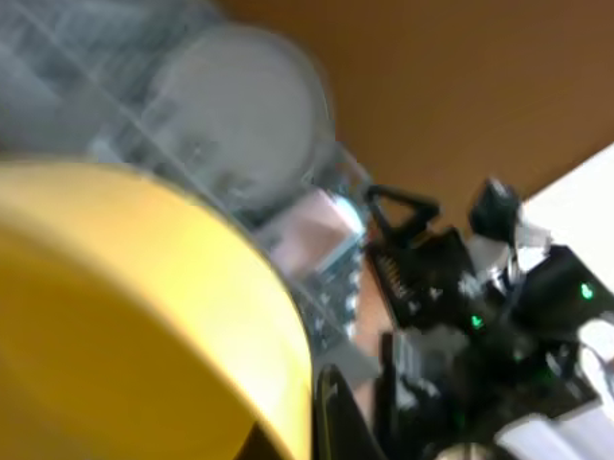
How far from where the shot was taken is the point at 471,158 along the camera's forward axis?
0.864 meters

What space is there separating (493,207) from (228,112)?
0.965 ft

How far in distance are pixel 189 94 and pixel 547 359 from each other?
44.4 centimetres

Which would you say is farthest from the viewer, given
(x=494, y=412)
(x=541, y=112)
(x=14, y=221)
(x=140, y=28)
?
(x=541, y=112)

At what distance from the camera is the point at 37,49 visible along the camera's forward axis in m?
0.320

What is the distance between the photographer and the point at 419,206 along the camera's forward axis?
0.422 m

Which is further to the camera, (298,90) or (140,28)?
(140,28)

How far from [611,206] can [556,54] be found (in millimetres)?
1250

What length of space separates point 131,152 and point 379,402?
0.413m

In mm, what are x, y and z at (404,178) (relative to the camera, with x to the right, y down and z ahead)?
(204, -108, 912)

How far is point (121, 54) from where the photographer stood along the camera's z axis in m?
0.516

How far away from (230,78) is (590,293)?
0.405 metres

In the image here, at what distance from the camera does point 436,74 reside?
2.678 ft

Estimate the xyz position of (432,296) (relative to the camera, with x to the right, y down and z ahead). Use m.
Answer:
(0.097, 0.051, 0.335)

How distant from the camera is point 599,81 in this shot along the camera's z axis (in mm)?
758

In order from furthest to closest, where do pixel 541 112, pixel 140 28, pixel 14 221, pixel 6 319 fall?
pixel 541 112
pixel 140 28
pixel 6 319
pixel 14 221

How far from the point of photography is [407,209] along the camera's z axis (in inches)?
16.84

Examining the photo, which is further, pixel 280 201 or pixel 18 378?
pixel 280 201

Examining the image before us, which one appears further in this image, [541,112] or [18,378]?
[541,112]

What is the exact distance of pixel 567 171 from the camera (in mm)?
828

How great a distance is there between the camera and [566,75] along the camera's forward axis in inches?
30.24

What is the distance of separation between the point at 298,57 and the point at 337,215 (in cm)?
17.9

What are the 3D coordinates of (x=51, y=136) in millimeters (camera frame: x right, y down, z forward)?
(-196, -72, 338)
